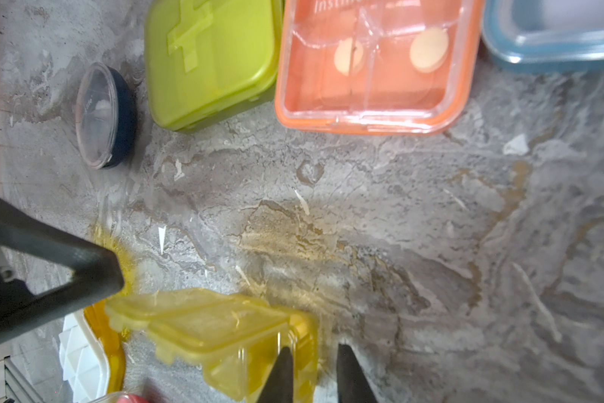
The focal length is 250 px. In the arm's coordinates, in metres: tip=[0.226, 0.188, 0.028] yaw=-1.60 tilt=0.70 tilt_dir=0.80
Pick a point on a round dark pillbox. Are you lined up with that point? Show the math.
Round dark pillbox: pixel (103, 115)
Going straight down, the gripper lands at: (342, 340)
Error right in the picture ≈ -0.190 m
Error up in the picture ≈ 0.120 m
Picture right, in the arm's axes = (cos(yaw), sin(yaw)) = (cos(-1.60), sin(-1.60)) = (-0.029, -1.000)
Picture up, in the arm's axes = (-sin(yaw), cos(yaw)) = (1.000, -0.029)
Move = error right × picture right + error up × picture up = -0.190 × (-0.029, -1.000) + 0.120 × (1.000, -0.029) = (0.126, 0.187) m
Goal = tip + move = (0.226, 0.188) + (0.126, 0.187) = (0.352, 0.375) m
Distance to move = √(0.126² + 0.187²) = 0.225 m
Lined up (within 0.02 m)? 0.225 ≥ 0.02, so no
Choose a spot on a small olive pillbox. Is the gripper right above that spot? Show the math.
Small olive pillbox: pixel (220, 65)
Going straight down, the gripper lands at: (342, 340)
Error right in the picture ≈ -0.052 m
Error up in the picture ≈ 0.116 m
Picture right, in the arm's axes = (cos(yaw), sin(yaw)) = (cos(-1.60), sin(-1.60)) = (-0.029, -1.000)
Picture up, in the arm's axes = (-sin(yaw), cos(yaw)) = (1.000, -0.029)
Move = error right × picture right + error up × picture up = -0.052 × (-0.029, -1.000) + 0.116 × (1.000, -0.029) = (0.118, 0.049) m
Goal = tip + move = (0.226, 0.188) + (0.118, 0.049) = (0.344, 0.237) m
Distance to move = √(0.118² + 0.049²) = 0.128 m
Lined up (within 0.02 m)? 0.128 ≥ 0.02, so no
